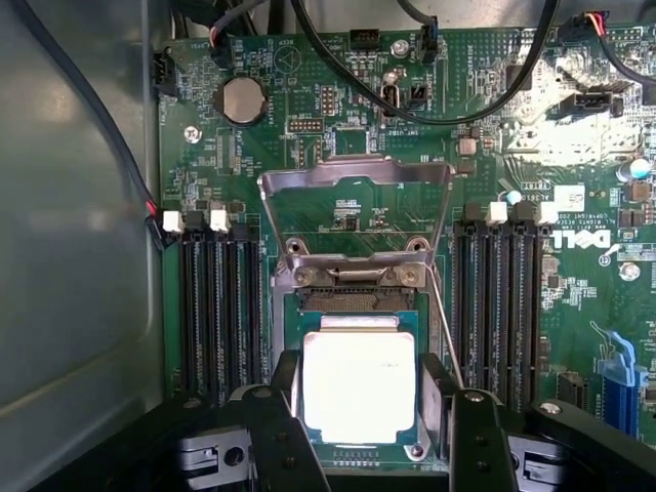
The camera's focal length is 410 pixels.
Relative to the camera, point 233,221 sits at a depth of 18.5 centimeters.
Relative to the camera, point 592,293 sits at a depth of 17.9 centimeters.
For the cpu at 359,381 versus the green motherboard at 338,104, the deeper object is the green motherboard.
Of the socket at 355,299 and the metal load plate at 357,173, the one with the larger depth is the socket.
